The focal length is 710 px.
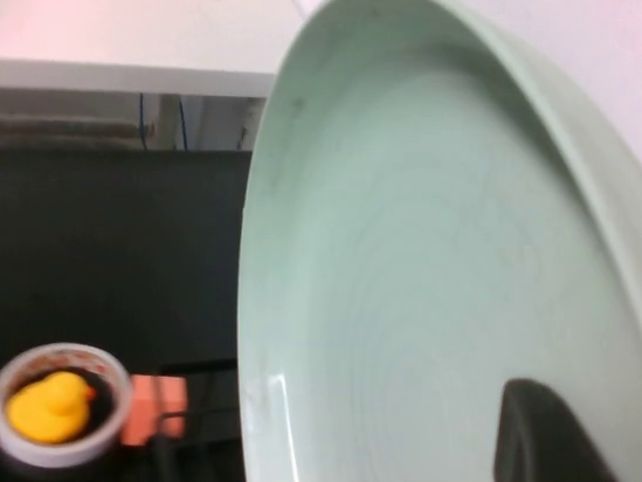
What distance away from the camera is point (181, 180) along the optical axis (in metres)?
0.699

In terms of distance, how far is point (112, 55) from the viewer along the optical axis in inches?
31.50

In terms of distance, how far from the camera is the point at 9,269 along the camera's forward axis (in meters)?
0.576

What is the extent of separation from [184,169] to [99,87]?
17.8 centimetres

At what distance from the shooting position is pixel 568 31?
544mm

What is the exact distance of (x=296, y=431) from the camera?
0.266 m

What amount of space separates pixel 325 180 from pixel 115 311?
38.0cm

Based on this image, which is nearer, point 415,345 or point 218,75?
point 415,345

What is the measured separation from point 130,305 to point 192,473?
5.89 inches

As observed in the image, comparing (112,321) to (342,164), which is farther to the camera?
(112,321)

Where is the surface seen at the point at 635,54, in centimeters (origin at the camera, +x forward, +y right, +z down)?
(49.0, 21.3, -12.7)

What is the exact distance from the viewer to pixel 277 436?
0.882 feet

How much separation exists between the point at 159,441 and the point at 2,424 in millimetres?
103

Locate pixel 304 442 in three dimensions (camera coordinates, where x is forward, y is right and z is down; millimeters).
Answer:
(262, -6, 75)

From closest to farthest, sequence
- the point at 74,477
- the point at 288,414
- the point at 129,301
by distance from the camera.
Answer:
the point at 288,414, the point at 74,477, the point at 129,301

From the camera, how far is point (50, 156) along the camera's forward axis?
2.241ft

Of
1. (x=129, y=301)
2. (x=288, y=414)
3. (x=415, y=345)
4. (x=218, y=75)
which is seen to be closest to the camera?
(x=415, y=345)

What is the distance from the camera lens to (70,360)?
52.2 centimetres

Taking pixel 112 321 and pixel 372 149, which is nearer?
pixel 372 149

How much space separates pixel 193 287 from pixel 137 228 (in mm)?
84

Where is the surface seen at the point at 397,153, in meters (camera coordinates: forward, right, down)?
(0.195, 0.021, -0.024)

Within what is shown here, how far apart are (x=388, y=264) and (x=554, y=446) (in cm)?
11.8

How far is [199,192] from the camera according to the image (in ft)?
2.271
